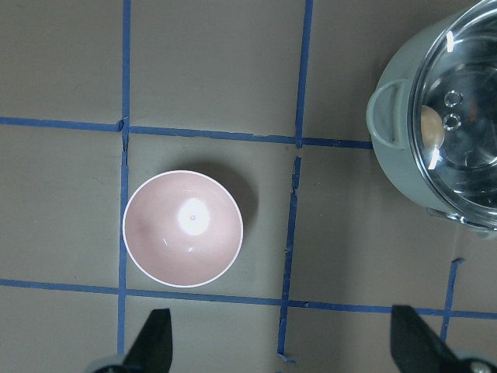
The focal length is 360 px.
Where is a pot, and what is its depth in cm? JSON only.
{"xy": [432, 112], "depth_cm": 41.6}
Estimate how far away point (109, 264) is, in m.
0.523
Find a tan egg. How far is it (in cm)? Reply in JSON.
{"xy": [432, 127], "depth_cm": 41.4}
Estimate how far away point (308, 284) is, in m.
0.523
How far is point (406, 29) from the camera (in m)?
0.472
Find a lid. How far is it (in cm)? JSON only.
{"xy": [453, 100], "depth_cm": 44.3}
